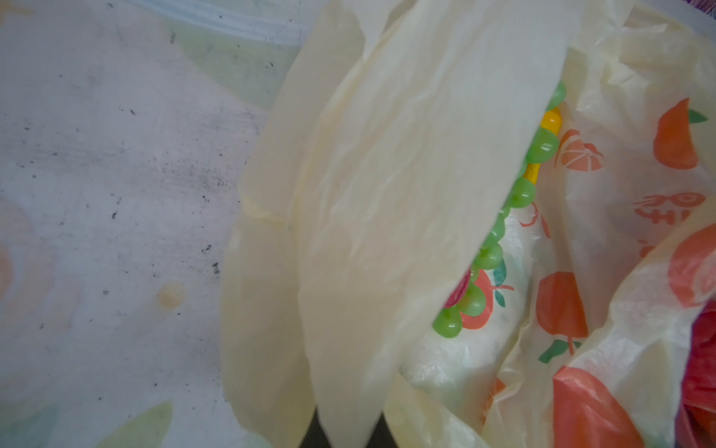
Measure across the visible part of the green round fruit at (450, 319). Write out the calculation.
Real size ≈ 1.8 cm
Opposite edges: (440, 335), (458, 309)
Size in pixels = √((458 − 440)² + (335 − 309)²) = 32 px
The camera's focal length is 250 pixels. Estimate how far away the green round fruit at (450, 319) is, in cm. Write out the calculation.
Depth = focal length × real size / size in pixels = 250 × 1.8 / 32 = 14.1 cm
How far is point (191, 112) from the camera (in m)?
0.152
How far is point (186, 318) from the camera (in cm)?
13.0
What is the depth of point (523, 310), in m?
0.183
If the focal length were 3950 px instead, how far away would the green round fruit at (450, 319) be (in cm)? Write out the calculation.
Depth = focal length × real size / size in pixels = 3950 × 1.8 / 32 = 222.2 cm
